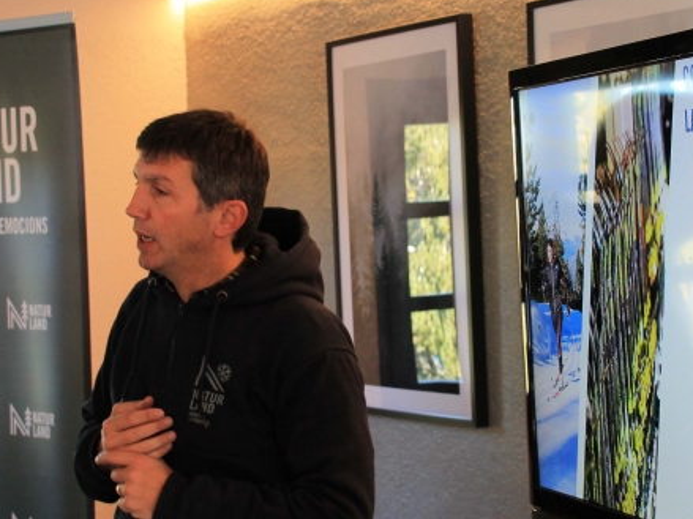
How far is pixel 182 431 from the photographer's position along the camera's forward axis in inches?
73.6

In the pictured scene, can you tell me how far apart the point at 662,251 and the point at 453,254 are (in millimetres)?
2143

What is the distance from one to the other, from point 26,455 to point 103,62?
6.40 feet

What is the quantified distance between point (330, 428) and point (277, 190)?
264 centimetres

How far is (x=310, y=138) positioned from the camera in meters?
4.08

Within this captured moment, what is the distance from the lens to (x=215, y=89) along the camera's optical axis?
452 cm

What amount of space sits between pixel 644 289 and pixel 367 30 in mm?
2608

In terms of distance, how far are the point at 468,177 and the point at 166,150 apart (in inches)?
65.3

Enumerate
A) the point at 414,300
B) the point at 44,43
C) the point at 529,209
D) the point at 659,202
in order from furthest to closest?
the point at 414,300 > the point at 44,43 > the point at 529,209 > the point at 659,202

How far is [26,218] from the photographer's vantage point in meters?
3.11

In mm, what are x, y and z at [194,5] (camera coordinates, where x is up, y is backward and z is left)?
(1067, -4592, 636)

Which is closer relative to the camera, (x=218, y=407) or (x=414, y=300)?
(x=218, y=407)

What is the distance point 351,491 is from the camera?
66.4 inches

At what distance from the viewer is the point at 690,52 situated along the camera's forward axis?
1.29m

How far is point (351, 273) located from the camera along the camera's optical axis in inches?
152

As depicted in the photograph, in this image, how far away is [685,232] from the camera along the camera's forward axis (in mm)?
1307

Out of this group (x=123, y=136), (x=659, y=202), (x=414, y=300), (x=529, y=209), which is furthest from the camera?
(x=123, y=136)

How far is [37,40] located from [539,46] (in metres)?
1.44

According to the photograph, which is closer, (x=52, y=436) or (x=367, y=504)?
(x=367, y=504)

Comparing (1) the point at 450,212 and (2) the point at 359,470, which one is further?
(1) the point at 450,212

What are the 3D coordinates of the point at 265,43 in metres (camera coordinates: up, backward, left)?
(0.84, -4.25, 0.31)

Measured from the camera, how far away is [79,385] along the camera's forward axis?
305 cm

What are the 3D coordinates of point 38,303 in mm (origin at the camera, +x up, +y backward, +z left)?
(-124, -3099, 866)
